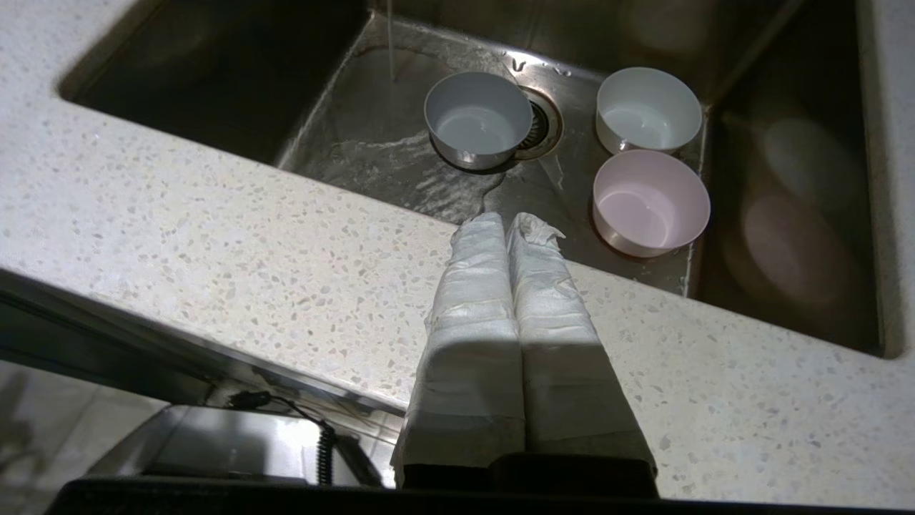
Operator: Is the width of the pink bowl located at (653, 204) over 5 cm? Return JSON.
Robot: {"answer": true}
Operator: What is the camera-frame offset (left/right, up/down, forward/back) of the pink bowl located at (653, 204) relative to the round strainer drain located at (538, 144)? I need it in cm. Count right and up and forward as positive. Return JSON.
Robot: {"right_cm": 11.9, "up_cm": -7.8, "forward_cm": -4.5}
